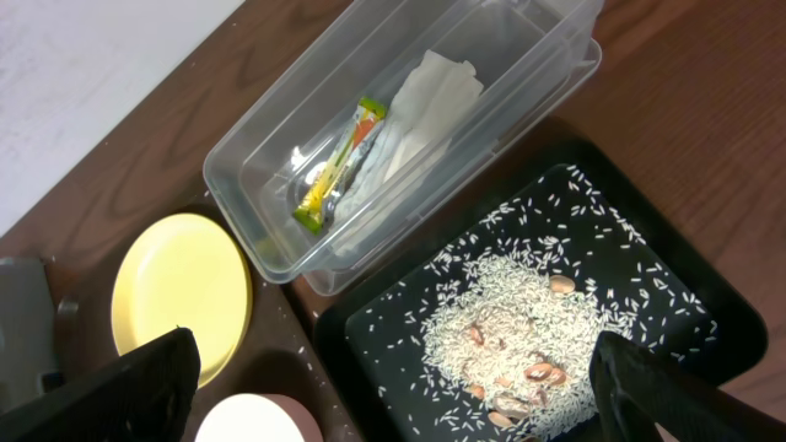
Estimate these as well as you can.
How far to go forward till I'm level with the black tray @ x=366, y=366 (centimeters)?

Approximately 19.7 cm.

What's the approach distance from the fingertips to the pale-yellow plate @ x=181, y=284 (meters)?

Close to 0.295 m.

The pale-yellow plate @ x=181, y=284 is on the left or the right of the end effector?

Left, judging by the image.

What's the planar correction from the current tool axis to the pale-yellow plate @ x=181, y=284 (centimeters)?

In gripper coordinates, pointing the fingers straight at the pale-yellow plate @ x=181, y=284 calls for a shift of 23.2 cm to the left and 17.5 cm down.

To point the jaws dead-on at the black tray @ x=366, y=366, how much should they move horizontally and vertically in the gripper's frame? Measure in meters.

Aligning the claw with the black tray @ x=366, y=366 in the tool frame takes 0.022 m to the left and 0.196 m down.

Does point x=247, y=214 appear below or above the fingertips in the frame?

In the frame, point x=247, y=214 is above the fingertips.

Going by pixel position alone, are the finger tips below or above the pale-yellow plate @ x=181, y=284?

In the picture, the finger tips are below the pale-yellow plate @ x=181, y=284.

